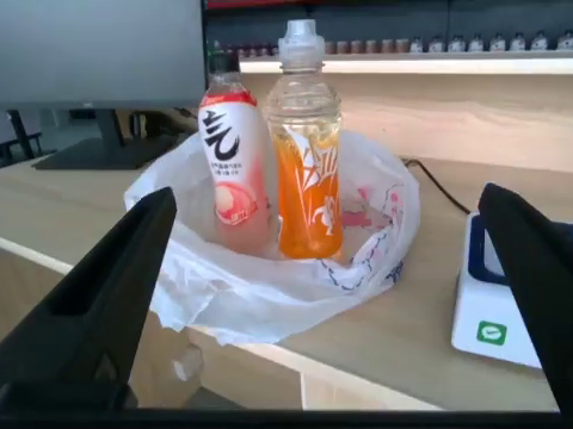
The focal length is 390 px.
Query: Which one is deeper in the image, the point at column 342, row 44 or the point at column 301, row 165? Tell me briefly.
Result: The point at column 342, row 44.
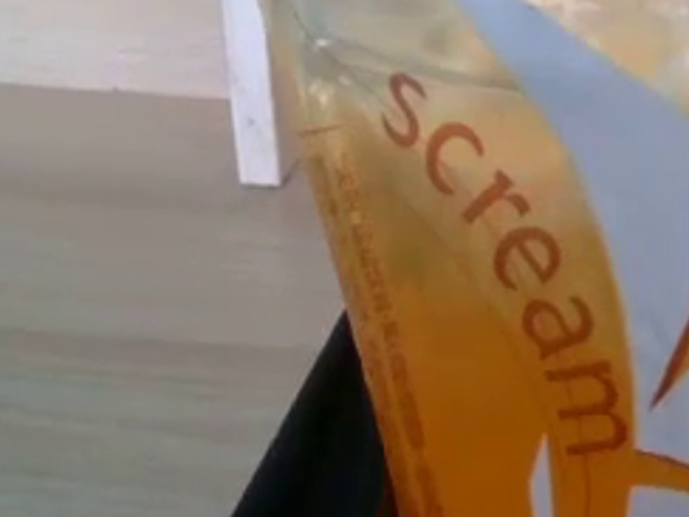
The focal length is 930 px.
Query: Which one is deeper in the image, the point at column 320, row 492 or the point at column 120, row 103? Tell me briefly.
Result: The point at column 120, row 103.
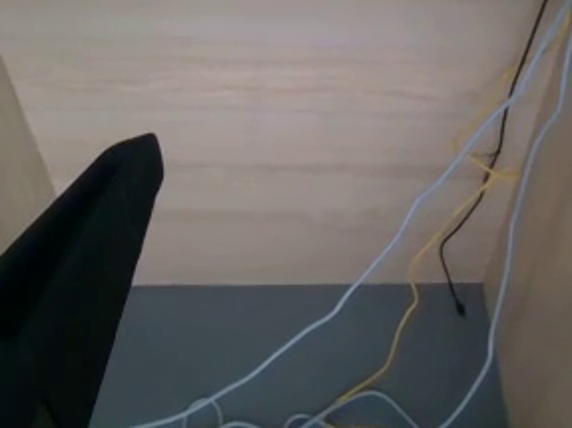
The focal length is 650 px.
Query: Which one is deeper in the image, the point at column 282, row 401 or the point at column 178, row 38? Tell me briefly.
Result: The point at column 282, row 401.
